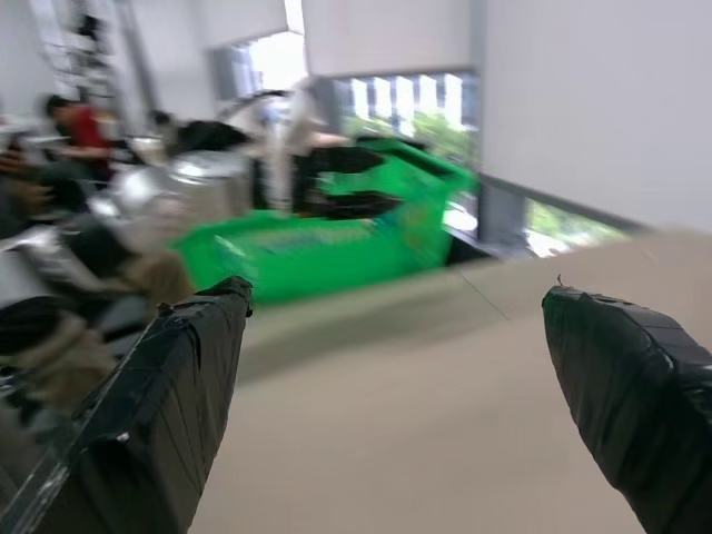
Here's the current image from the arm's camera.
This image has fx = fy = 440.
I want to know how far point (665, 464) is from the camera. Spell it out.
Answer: six centimetres
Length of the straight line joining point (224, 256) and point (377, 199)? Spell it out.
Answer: twenty-three centimetres
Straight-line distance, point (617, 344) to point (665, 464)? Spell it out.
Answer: two centimetres
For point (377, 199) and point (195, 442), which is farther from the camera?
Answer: point (377, 199)
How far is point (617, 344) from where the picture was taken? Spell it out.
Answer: seven centimetres
